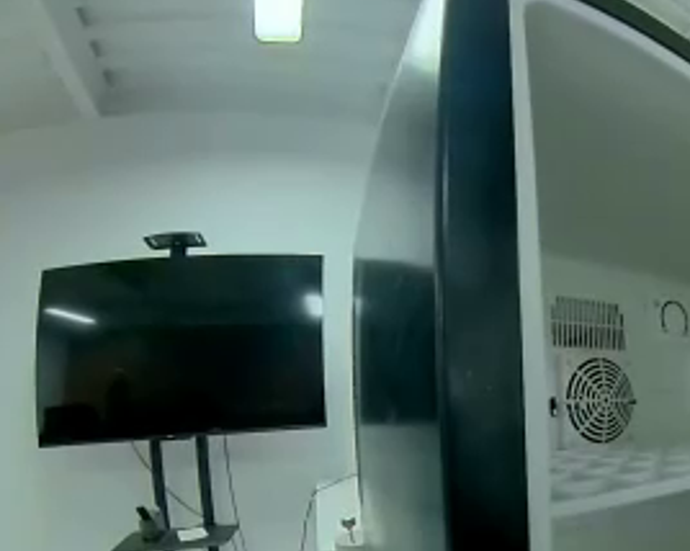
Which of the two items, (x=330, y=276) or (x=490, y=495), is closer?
(x=490, y=495)

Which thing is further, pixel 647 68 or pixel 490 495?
pixel 647 68

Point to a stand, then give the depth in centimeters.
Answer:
(173,539), 136.3 centimeters

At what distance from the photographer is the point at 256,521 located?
5.446 feet

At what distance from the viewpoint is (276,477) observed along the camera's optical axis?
173.3 centimetres

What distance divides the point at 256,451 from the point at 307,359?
1.854 feet

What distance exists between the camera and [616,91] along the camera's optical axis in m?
0.159

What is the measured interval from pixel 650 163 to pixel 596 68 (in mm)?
86

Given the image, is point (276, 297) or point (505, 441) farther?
point (276, 297)

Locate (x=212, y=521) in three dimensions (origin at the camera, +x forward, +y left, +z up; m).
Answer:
(1.568, 0.657, -0.986)

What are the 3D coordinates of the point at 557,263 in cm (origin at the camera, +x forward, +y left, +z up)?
(32.9, -18.7, 2.0)

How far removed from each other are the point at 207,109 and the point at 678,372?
107.51 inches

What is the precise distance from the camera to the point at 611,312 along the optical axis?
32.1 cm

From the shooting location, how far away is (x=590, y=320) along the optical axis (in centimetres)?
31.6

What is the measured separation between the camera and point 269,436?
5.927 ft

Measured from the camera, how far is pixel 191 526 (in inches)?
64.07

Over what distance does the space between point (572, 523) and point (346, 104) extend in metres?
2.571

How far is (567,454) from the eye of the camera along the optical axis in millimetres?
237
